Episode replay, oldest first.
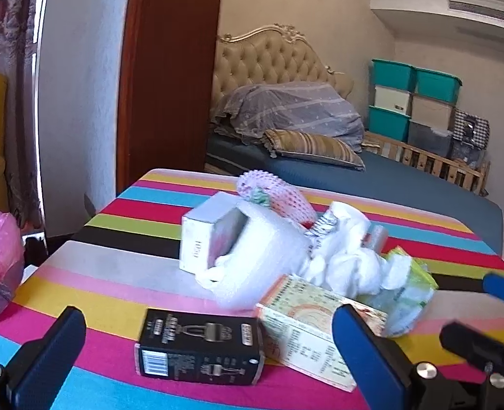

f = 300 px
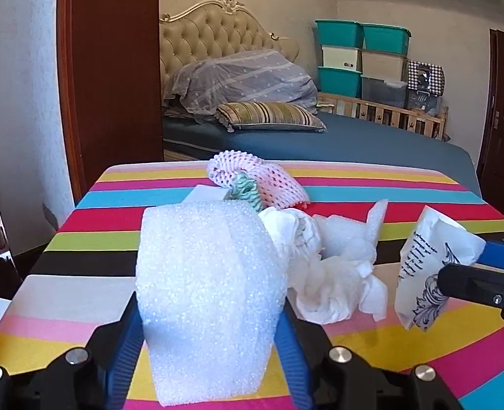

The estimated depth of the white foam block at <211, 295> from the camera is 9.3 cm.
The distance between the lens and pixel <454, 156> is 162.0 cm.
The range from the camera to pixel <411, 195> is 50.0 cm.
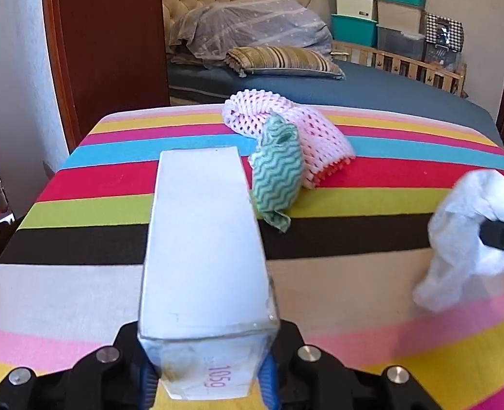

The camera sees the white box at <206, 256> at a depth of 8.8 cm.
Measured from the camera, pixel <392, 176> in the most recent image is 31.1 cm away.
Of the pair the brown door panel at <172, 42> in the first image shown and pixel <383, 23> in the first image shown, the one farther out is pixel <383, 23> in the first image shown.
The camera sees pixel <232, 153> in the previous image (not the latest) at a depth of 45.0 cm.
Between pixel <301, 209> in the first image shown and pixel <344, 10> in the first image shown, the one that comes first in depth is pixel <301, 209> in the first image shown.
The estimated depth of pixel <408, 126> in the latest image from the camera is 46.3 cm.
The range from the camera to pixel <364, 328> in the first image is 9.3 cm.
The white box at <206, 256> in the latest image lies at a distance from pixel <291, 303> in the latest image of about 10.4 cm.
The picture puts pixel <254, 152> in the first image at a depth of 168.7 cm.
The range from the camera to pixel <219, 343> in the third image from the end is 18.4 cm.
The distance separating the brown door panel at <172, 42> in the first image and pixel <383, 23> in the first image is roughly 406.3 cm.
